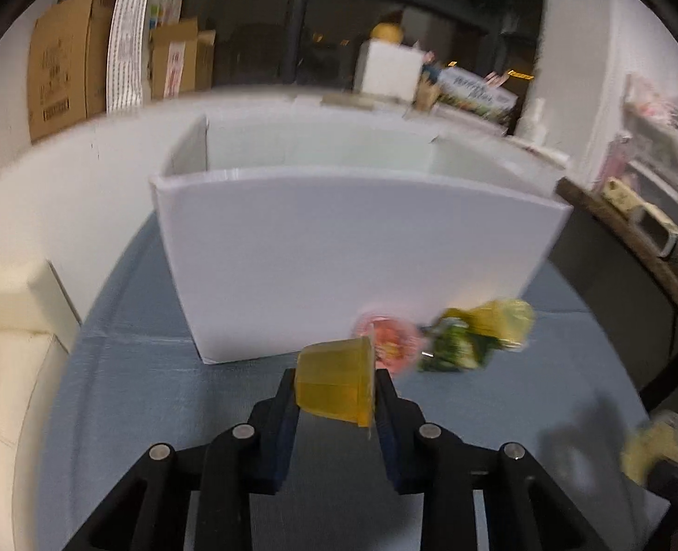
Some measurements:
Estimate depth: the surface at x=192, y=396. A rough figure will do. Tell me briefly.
Roughly 0.14 m from the viewpoint.

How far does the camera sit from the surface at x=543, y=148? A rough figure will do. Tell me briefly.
Close to 0.59 m.

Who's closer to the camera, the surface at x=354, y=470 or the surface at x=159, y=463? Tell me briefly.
The surface at x=159, y=463, I think.

